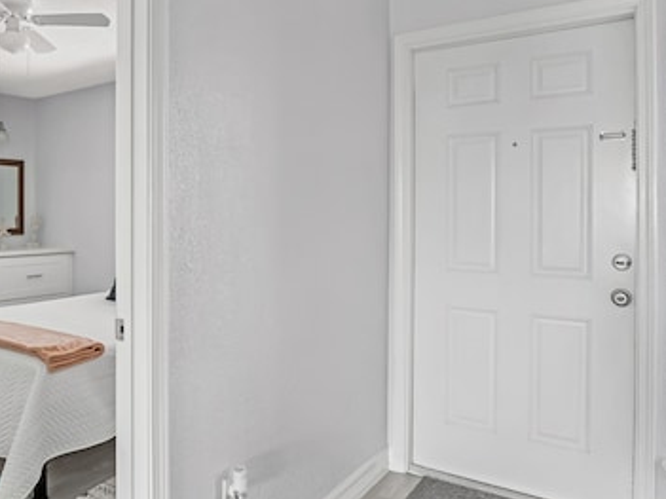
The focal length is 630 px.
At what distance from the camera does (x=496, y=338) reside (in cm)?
300

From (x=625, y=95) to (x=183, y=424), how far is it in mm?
2107

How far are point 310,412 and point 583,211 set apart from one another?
1382 millimetres

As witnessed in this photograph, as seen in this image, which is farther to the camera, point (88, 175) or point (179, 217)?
point (88, 175)

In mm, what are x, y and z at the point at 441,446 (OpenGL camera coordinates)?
(472, -896, -3140)

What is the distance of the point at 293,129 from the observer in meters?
2.30

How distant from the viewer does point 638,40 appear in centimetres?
257

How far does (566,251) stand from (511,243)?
0.21 m

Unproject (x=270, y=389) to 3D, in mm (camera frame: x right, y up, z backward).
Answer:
(-224, -479, -2226)

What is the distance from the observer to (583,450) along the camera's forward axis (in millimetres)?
2866

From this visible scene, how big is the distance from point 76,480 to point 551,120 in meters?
2.65

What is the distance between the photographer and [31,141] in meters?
6.01

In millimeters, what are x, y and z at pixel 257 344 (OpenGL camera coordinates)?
(-260, -314, -2137)

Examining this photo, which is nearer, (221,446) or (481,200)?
(221,446)

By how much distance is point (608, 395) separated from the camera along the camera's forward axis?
9.22 ft

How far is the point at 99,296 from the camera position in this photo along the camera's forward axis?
431 centimetres

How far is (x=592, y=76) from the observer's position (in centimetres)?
274

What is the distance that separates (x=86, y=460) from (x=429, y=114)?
2.39 m

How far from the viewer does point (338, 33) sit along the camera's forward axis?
2586 mm

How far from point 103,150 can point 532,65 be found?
13.3ft

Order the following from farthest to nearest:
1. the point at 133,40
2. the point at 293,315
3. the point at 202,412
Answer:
1. the point at 293,315
2. the point at 202,412
3. the point at 133,40

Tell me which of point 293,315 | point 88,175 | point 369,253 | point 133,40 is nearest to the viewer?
point 133,40

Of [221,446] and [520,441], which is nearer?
[221,446]
